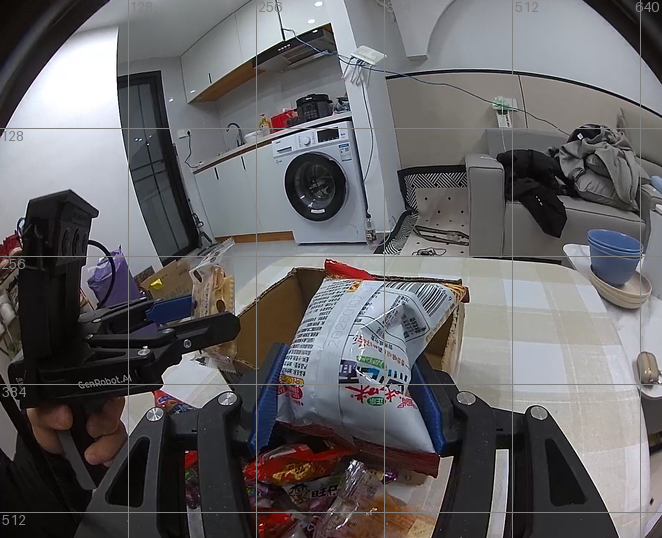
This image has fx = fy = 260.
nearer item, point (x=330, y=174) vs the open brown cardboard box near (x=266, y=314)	the open brown cardboard box near (x=266, y=314)
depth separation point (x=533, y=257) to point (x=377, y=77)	1.4 feet
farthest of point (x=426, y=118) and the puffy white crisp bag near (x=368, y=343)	point (x=426, y=118)
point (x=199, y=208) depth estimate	9.3 feet
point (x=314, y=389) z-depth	0.3 feet
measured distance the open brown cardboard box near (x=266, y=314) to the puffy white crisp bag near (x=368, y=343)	0.8 feet
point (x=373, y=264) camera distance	2.0 feet
